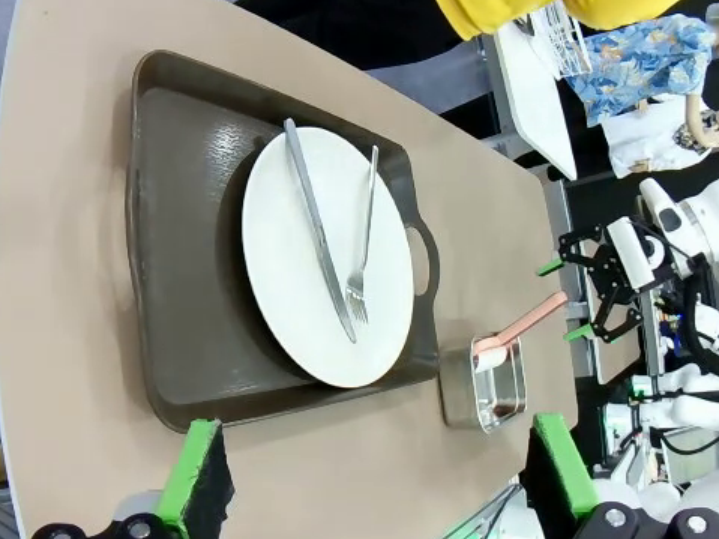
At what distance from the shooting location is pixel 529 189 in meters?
1.153

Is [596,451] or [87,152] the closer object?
[87,152]

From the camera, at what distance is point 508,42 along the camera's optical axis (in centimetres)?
134.7

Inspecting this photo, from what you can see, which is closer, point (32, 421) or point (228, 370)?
point (32, 421)

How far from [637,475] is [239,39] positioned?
2.537m

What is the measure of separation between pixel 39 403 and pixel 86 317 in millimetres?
66

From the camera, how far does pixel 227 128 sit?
461 mm

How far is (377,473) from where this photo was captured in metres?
0.543

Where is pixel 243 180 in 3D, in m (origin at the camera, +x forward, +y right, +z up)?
(0.468, -0.102, 0.078)

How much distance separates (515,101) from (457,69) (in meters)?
2.087

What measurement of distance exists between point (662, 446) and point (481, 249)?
2.199m

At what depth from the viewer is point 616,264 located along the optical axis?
609 mm

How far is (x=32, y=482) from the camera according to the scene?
0.272 m

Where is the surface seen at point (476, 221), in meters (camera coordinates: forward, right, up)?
(0.868, 0.189, 0.078)

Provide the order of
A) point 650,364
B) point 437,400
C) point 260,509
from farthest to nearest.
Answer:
point 650,364, point 437,400, point 260,509

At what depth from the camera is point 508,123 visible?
4.212 feet

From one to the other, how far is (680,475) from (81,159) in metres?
3.102

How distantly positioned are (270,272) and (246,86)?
16.2cm

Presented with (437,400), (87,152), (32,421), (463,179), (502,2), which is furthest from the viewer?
(502,2)

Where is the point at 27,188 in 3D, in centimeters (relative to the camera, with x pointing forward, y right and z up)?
(30.6, -21.5, 5.3)

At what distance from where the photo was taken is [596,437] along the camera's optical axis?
1.901m

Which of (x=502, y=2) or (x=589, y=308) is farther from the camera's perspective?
(x=589, y=308)

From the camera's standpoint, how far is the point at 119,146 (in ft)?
1.216
